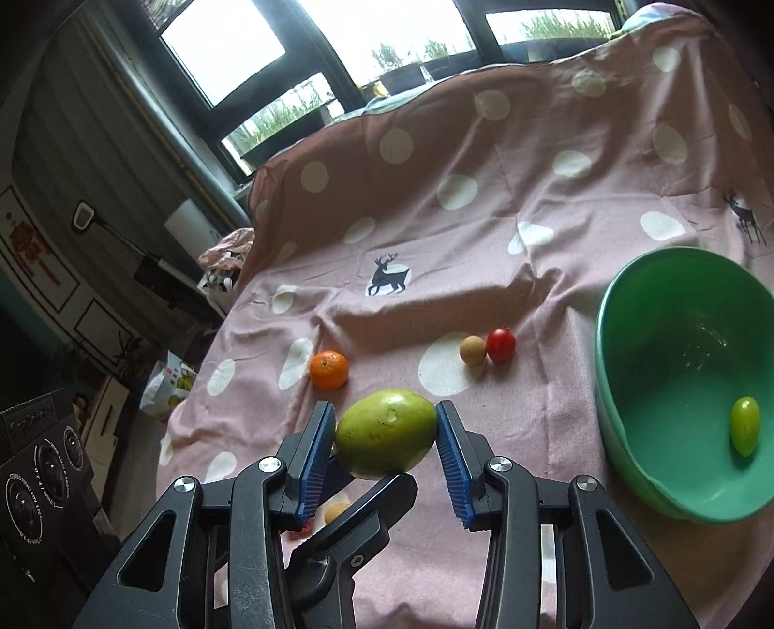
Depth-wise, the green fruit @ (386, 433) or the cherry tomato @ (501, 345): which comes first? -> The green fruit
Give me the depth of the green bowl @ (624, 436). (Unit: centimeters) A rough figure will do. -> ~10 centimeters
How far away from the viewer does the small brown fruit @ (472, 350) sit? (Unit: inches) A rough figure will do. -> ~10 inches
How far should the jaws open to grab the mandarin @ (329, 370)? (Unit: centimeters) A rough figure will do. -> ~4 centimeters
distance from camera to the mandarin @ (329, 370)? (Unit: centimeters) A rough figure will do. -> ~30 centimeters
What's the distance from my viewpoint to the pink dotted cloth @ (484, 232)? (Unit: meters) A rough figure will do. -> ~0.37 meters
